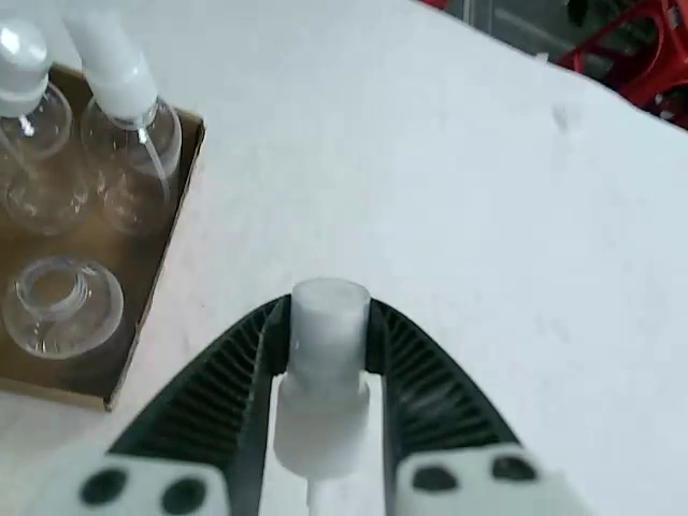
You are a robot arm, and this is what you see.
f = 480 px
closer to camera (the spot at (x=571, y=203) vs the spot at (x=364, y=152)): The spot at (x=364, y=152).
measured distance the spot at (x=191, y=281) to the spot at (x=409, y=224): 167 millimeters.
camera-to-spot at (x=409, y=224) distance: 375 millimeters.
